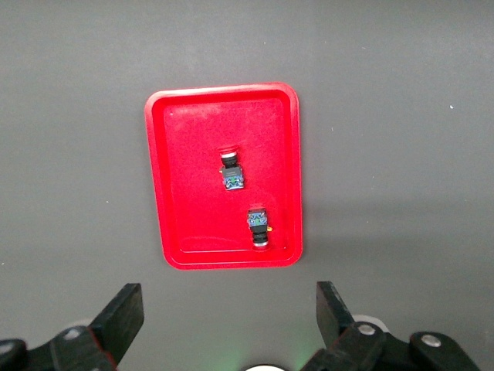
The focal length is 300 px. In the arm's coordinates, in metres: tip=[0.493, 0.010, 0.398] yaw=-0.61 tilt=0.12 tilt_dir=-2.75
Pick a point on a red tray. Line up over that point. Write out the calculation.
Red tray: pixel (194, 124)
Going straight down, the gripper lands at: (257, 181)
Offset right in the image ≈ -0.112 m
Offset up in the image ≈ 0.108 m
Image right, in the arm's axes = (cos(yaw), sin(yaw)) = (cos(-0.61), sin(-0.61)) = (0.820, -0.573)
Image up, in the arm's axes = (-sin(yaw), cos(yaw)) = (0.573, 0.820)
Move = offset right × image right + offset up × image up = -0.112 × (0.820, -0.573) + 0.108 × (0.573, 0.820) = (-0.030, 0.153) m
New position = tip + move = (0.493, 0.010) + (-0.030, 0.153) = (0.463, 0.163) m
Distance to move = √((-0.030)² + 0.153²) = 0.156 m
Lined up already (within 0.02 m)? 0.156 ≥ 0.02, so no
